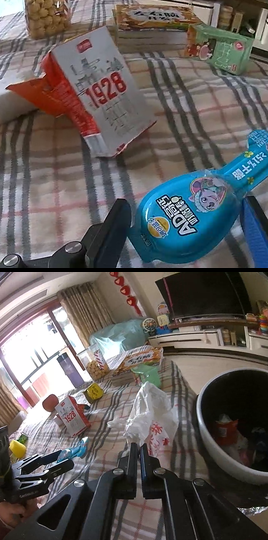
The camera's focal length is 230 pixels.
Depth reading at the blue plastic snack package seen at x=201, y=208? In centimetres, please.
Answer:
The depth of the blue plastic snack package seen at x=201, y=208 is 10.3 cm.
How far from the camera would you say the point at x=176, y=256 is? In centimetres, please.
Answer:
The camera sees the point at x=176, y=256 at a depth of 9.5 cm.
Checking: how far is the green box seen at x=220, y=48 from my camera right now? In centimetres, please.
Answer:
Measured from the camera, the green box seen at x=220, y=48 is 26.5 cm away.
Estimate, in the real 3D scene, the distance from the green box seen at x=220, y=48 to the blue plastic snack package seen at x=201, y=208. In centimetres, please.
Answer:
Measured point to point, the green box seen at x=220, y=48 and the blue plastic snack package seen at x=201, y=208 are 23.1 cm apart.
How far away does the point at x=1, y=72 sit from the point where this was shot? In centimetres, please.
Answer:
Along the camera's viewing axis, the point at x=1, y=72 is 29.9 cm out.
Quick check: how far is the point at x=220, y=8 from the point at x=176, y=256? In centimetres, please.
Answer:
The distance of the point at x=220, y=8 from the point at x=176, y=256 is about 175.6 cm.
